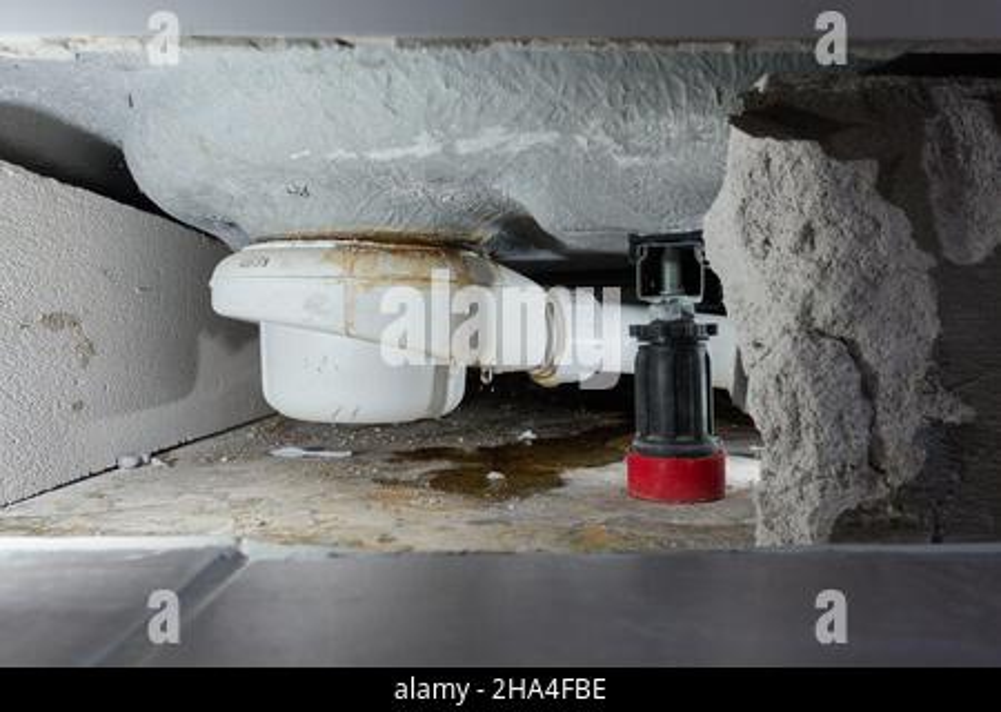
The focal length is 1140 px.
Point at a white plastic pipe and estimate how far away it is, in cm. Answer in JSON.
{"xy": [417, 325], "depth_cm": 47.1}
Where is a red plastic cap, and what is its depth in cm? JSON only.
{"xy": [677, 479], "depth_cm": 50.4}
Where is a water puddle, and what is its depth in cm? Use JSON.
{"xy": [519, 463], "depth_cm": 61.2}
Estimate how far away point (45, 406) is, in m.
0.518
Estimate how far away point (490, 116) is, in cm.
37.6
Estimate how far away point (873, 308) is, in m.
0.361
